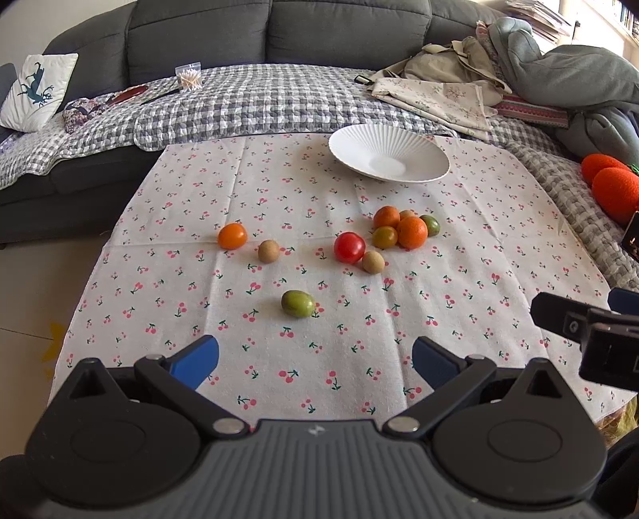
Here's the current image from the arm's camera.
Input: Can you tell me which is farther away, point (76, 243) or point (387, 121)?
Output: point (76, 243)
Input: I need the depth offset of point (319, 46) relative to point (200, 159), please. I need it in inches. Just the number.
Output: 12.1
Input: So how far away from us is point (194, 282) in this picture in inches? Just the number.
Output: 13.0
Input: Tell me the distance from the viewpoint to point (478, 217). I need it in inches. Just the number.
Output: 16.7
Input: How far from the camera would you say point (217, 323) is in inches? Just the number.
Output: 11.7
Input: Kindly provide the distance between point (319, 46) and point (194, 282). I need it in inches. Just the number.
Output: 36.8
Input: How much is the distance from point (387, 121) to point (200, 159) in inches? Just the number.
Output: 15.7
